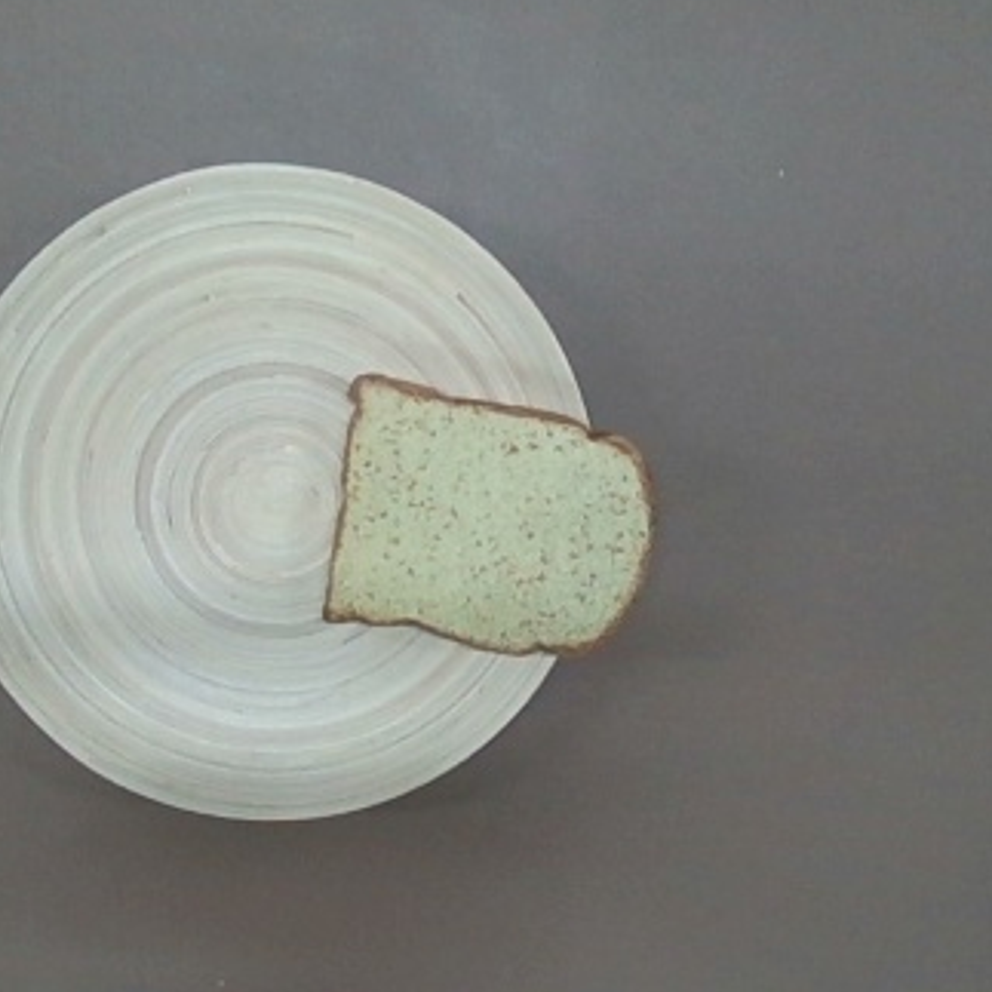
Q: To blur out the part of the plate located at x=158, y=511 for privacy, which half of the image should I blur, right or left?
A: left
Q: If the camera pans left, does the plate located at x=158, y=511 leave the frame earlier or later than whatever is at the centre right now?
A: later
